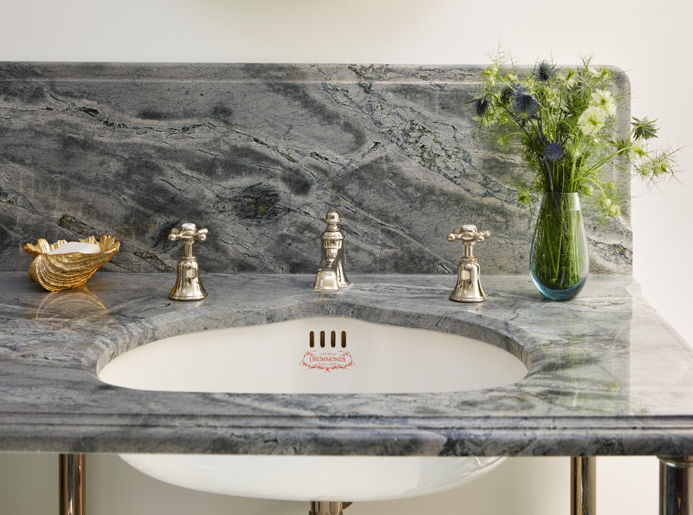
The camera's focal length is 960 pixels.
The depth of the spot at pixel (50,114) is 4.2 ft.
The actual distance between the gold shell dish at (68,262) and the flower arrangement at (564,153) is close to 2.0 ft.
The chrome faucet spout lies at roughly 4.0 ft from the camera.
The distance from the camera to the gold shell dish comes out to 3.9 ft.
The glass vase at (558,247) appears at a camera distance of 3.7 ft.
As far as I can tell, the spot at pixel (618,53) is 4.2 ft from the camera.
